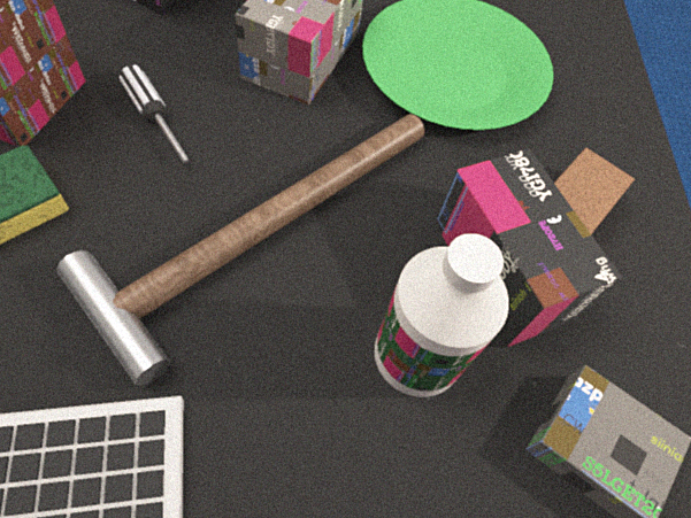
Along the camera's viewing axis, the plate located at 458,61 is 587 mm out.
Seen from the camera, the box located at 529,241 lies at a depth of 396 mm.
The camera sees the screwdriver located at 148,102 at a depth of 497 mm.
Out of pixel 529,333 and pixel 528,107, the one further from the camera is pixel 528,107.
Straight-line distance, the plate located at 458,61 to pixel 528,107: 96 mm.
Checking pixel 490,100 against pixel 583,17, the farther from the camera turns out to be pixel 583,17.
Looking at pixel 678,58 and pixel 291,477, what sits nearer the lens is pixel 291,477.
